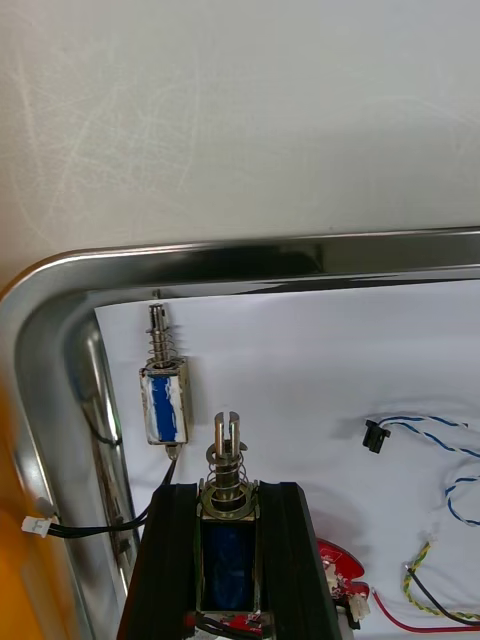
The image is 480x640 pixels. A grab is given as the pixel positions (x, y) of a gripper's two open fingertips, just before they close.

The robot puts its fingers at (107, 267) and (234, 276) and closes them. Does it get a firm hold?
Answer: No

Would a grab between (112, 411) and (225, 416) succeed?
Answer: Yes

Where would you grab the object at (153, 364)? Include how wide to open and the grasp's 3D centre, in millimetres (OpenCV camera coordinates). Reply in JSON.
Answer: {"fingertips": [[114, 369], [218, 366]], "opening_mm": 39, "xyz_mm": [-24, 22, 149]}

